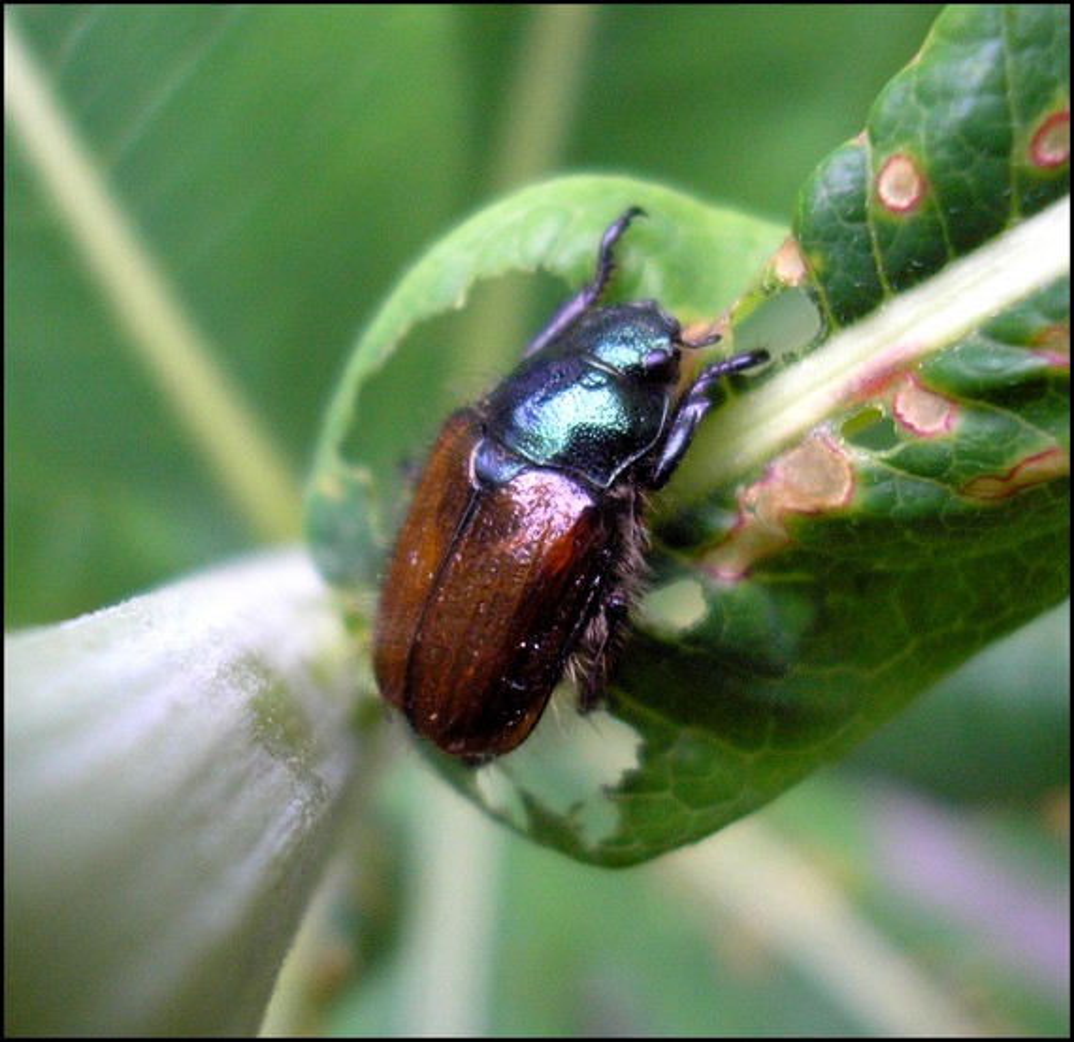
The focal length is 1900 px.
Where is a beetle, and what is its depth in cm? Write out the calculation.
Pixel: (539, 521)
Edge pixels: (434, 739), (641, 211)
Apparent size = √((641 − 434)² + (739 − 211)²) = 567 px
Physical size ≈ 1.2 cm
Depth = focal length × physical size ÷ apparent size = 1900 × 1.2 ÷ 567 = 4.0 cm
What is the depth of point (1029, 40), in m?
0.031
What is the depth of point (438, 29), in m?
0.050
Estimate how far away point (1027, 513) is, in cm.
3.3
